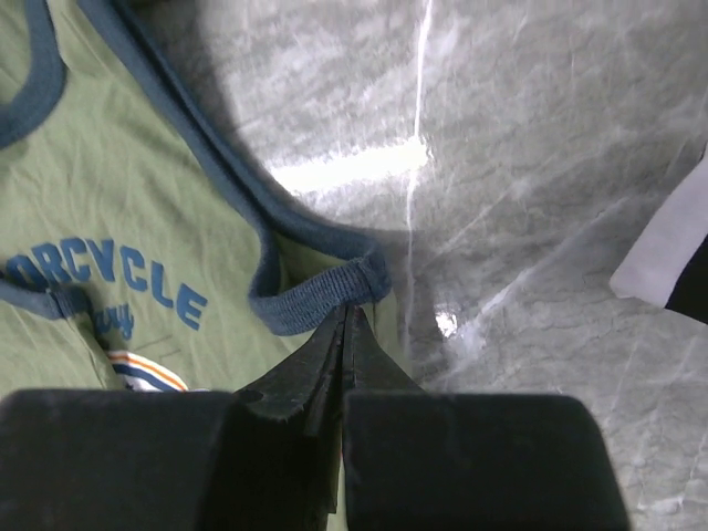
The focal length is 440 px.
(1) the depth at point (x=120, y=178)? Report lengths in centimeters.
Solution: 22.1 centimeters
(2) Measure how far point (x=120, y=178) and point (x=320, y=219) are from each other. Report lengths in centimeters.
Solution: 11.1 centimeters
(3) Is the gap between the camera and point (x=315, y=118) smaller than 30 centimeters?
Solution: yes
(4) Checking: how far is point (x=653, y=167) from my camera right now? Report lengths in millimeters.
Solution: 147 millimeters
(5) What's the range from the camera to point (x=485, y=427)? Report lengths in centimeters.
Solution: 3.2 centimeters
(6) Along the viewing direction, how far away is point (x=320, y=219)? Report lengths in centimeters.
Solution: 19.5 centimeters
